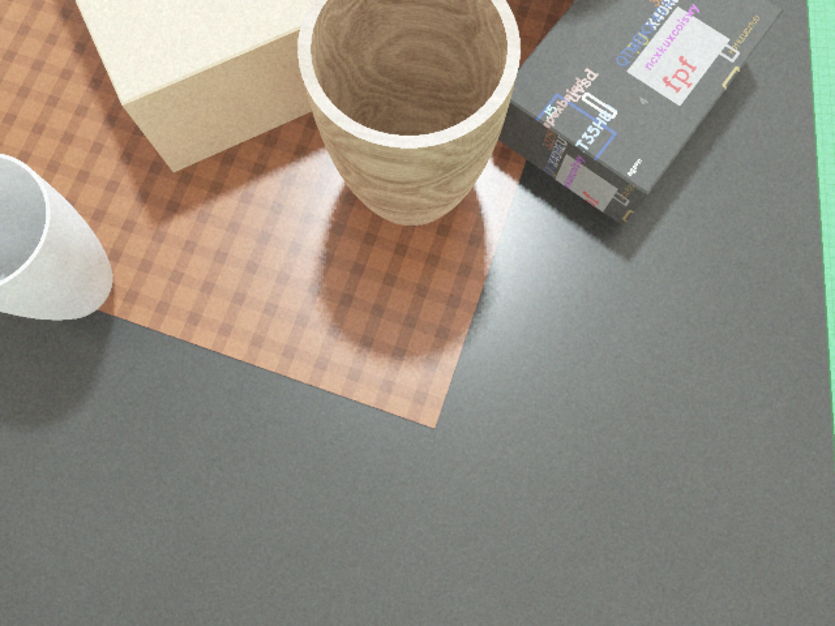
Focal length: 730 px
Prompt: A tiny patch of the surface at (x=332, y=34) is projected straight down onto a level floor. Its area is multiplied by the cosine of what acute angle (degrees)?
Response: 89 degrees

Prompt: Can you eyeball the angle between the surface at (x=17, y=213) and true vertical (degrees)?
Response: 7 degrees

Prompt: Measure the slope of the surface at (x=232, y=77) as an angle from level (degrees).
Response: 90 degrees

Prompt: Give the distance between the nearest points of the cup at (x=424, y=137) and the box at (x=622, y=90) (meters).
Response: 0.009 meters

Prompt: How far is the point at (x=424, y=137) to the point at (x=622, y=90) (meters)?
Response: 0.108 meters

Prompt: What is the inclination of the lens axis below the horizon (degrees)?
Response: 76 degrees

